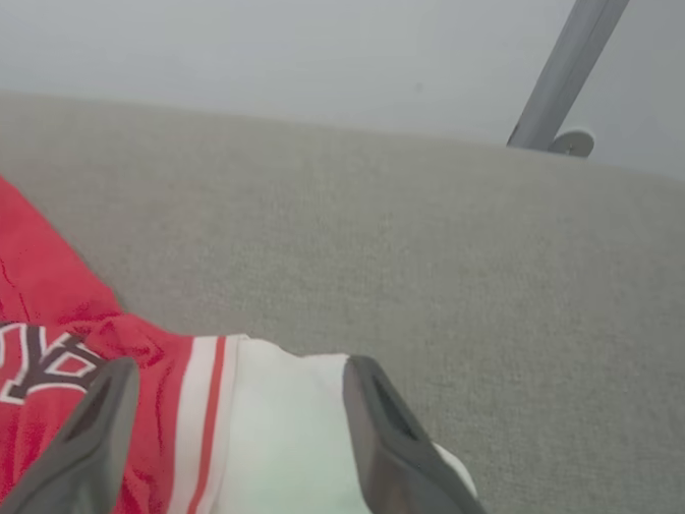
Next: the spot at pixel (605,116) or the spot at pixel (266,307), which is closer to the camera?
Answer:
spot at pixel (266,307)
Checking: how far is the spot at pixel (537,331) from my camera right now (inches)? Leave out the unit.
Answer:
10.5
Please determine whether the spot at pixel (456,241) is closer to the camera than the spot at pixel (303,333). (Y/N)
Answer:
N
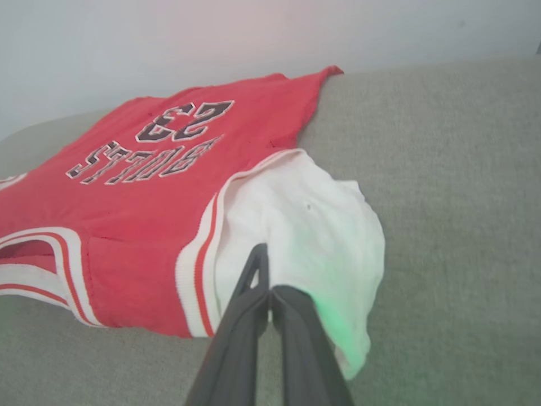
Next: the spot at pixel (48,171) or the spot at pixel (363,183), which is closer to the camera?
Answer:
spot at pixel (363,183)
Checking: how far is the spot at pixel (429,22) from my camera right now (inches)? Leave out the unit.
Answer:
14.5
Please determine whether the spot at pixel (387,331) is closer to the camera than the spot at pixel (532,152). (Y/N)
Answer:
Y
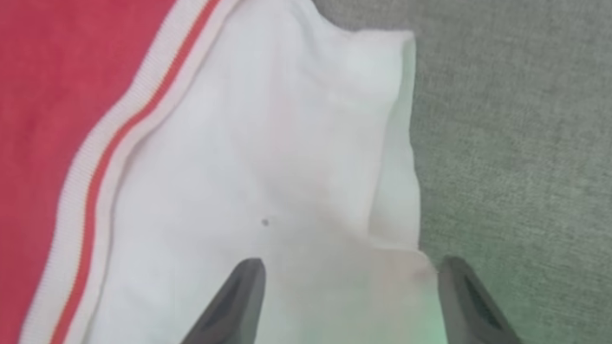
Checking: how far is the spot at pixel (532,74) from my camera right now (inches)? Leave out the unit.
Answer:
5.3
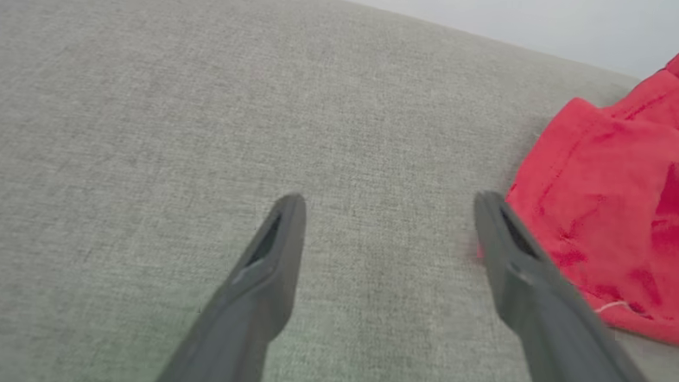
Checking: how far is the spot at pixel (270,11) from my camera right now (inches)? Leave out the unit.
Answer:
11.9
